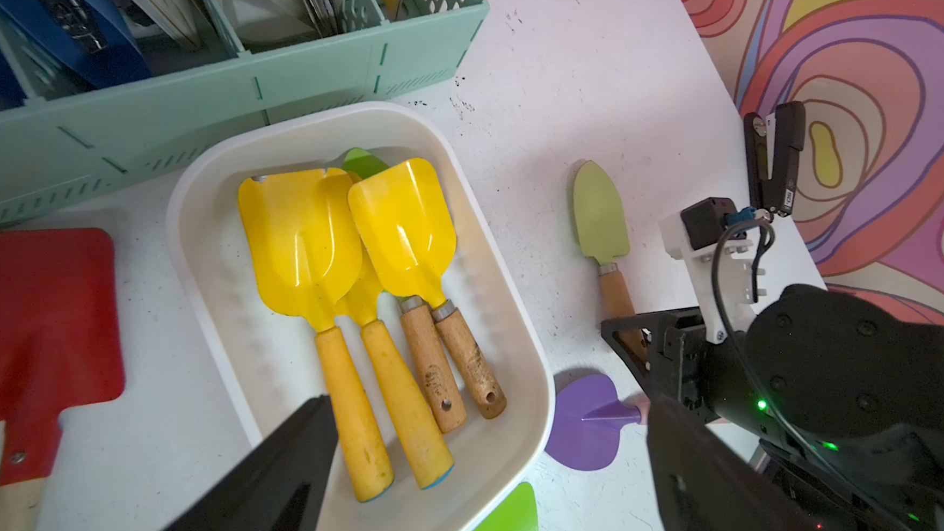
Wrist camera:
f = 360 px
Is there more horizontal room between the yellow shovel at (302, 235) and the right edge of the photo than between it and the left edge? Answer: Yes.
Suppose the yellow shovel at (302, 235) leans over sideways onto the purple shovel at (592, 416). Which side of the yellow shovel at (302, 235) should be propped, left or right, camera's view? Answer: Right.
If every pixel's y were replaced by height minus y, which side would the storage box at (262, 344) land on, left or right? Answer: Left.
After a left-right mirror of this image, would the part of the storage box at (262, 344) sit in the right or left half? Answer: Right.
